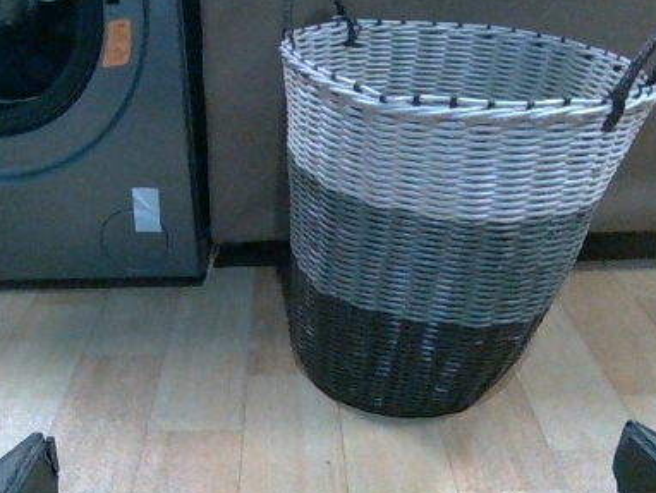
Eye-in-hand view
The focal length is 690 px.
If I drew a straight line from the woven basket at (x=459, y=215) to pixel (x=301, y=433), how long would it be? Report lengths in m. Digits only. 0.337
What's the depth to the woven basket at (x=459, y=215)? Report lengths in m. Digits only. 0.723
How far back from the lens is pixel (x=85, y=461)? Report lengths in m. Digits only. 0.791
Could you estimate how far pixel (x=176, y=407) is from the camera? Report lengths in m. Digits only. 0.882
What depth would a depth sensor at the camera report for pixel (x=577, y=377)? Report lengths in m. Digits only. 0.967
